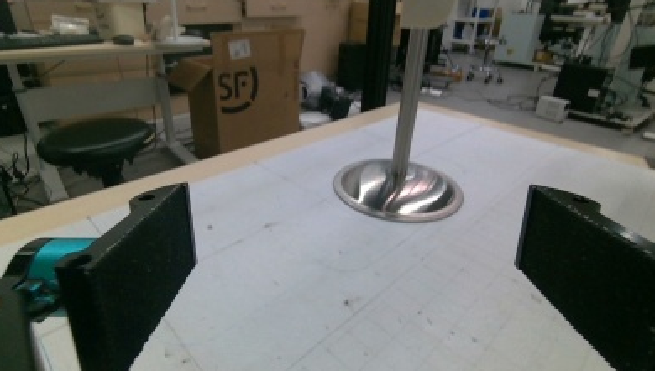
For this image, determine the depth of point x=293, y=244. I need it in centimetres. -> Around 32.8 centimetres
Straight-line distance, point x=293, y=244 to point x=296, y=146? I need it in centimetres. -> Around 23.4 centimetres
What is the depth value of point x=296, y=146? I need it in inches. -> Around 21.1 inches
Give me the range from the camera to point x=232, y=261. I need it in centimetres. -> Around 30.5 centimetres
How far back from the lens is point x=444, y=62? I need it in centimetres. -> Around 445.7 centimetres
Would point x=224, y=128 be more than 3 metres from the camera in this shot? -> No
